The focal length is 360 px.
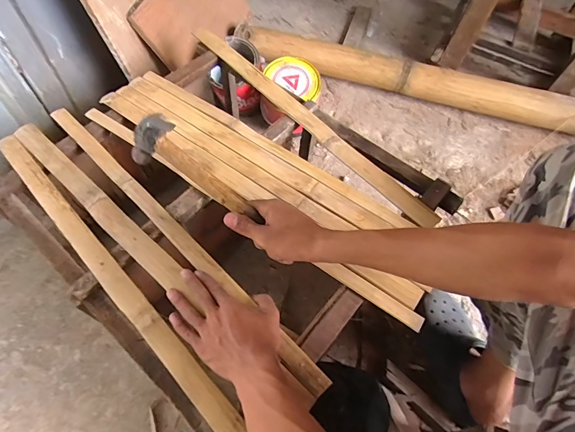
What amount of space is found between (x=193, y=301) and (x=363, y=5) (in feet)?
4.362

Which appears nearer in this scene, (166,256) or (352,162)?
(166,256)

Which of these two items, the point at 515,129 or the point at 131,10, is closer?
the point at 131,10

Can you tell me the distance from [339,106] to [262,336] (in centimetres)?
80.3

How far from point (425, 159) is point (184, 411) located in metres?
0.858

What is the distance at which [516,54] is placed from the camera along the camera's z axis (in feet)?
3.458

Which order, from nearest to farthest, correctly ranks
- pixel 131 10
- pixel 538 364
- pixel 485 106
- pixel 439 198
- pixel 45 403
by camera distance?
pixel 538 364 → pixel 439 198 → pixel 45 403 → pixel 131 10 → pixel 485 106

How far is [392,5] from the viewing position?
1360 mm

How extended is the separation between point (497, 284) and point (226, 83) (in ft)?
2.456

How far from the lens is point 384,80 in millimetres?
1052

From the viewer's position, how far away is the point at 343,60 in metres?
1.054

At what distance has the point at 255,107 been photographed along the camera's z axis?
1.021m

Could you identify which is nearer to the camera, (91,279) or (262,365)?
(262,365)

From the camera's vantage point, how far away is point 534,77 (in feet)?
3.660

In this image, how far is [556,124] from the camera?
1001 millimetres

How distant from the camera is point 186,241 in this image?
546mm

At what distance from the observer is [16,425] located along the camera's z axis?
654mm

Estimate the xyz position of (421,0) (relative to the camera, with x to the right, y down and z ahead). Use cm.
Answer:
(53.2, -85.7, 142.4)

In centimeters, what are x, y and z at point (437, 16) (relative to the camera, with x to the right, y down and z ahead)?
(57.4, -76.2, 136.6)

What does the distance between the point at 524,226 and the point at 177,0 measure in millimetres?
984

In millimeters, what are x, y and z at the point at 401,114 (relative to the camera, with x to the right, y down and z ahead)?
(338, -302, 1063)

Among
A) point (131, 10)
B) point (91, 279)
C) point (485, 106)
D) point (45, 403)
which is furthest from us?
point (485, 106)

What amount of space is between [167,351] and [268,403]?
203 mm
